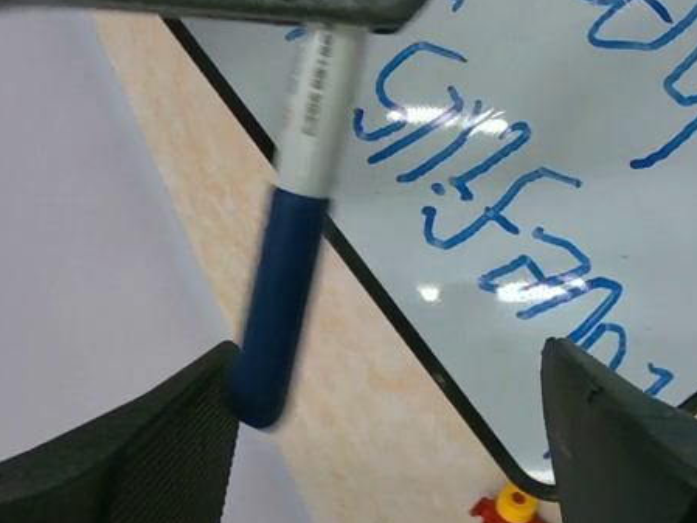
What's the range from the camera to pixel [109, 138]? I'd say 0.694 metres.
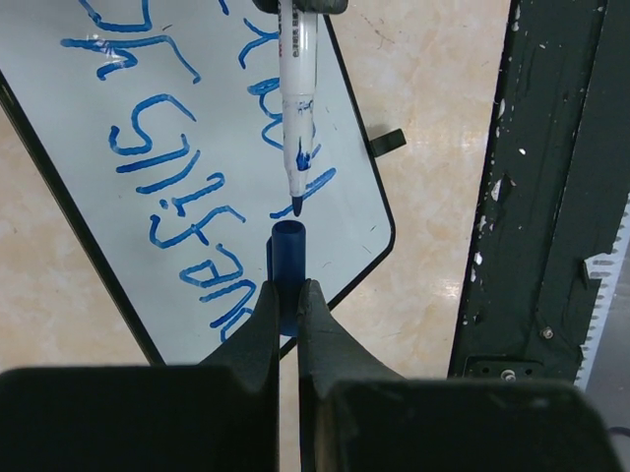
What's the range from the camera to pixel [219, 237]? I'd say 0.227 metres.
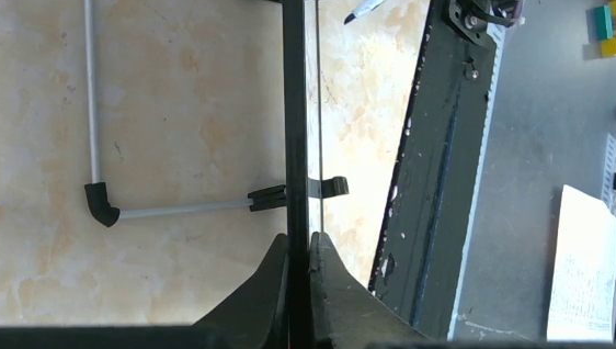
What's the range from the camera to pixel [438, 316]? I'd say 0.451 metres.
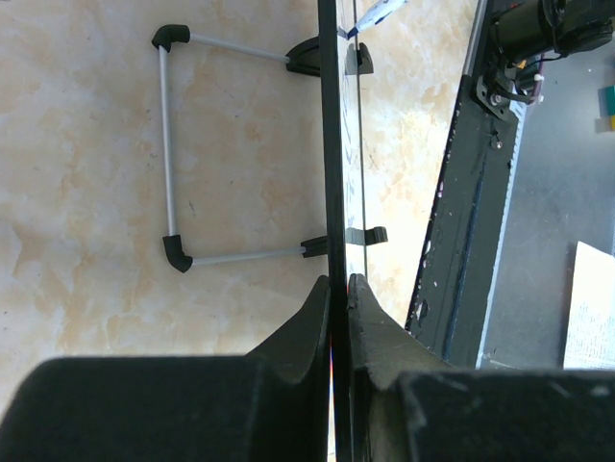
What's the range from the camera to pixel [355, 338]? I'd say 0.089 metres.
